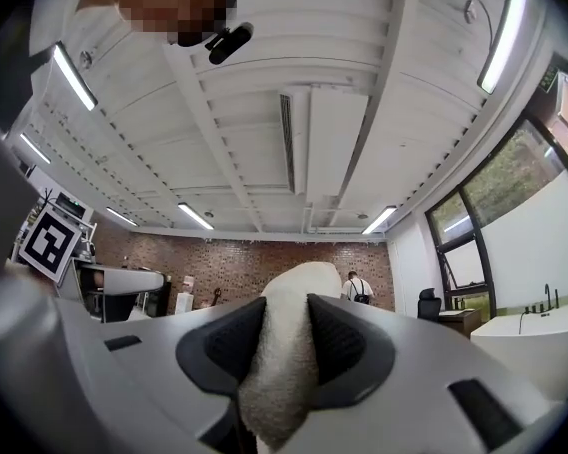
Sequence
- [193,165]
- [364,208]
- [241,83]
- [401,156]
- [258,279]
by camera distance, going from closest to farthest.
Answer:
[241,83], [401,156], [193,165], [364,208], [258,279]

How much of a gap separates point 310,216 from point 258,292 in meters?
2.372

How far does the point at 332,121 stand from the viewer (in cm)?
116.4

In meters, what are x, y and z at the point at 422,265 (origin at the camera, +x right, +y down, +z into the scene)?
(3.022, 0.898, 2.562)

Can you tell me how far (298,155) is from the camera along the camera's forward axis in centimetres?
158.4

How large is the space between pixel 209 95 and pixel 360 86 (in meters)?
1.615

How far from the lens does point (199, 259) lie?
4.098 meters

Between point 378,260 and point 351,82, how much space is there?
4.191m

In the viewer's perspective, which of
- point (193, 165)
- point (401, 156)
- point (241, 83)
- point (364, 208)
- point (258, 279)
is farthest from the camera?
point (258, 279)

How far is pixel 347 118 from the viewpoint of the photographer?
3.662ft

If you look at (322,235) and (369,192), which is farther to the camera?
(322,235)

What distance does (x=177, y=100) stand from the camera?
120.8cm

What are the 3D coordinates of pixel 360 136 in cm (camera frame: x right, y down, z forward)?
(93.6, -110.2, 153.5)

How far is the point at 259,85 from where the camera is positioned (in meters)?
1.147

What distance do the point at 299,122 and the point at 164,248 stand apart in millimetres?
5379

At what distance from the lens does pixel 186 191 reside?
9.556 feet

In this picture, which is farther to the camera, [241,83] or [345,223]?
[345,223]

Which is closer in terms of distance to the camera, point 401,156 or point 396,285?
point 401,156

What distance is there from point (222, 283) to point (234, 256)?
809 mm

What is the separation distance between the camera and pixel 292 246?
418.2 centimetres

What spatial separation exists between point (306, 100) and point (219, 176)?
1.987 metres

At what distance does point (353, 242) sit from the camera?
13.431ft

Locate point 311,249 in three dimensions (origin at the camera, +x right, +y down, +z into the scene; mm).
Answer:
(756, 626, 4106)
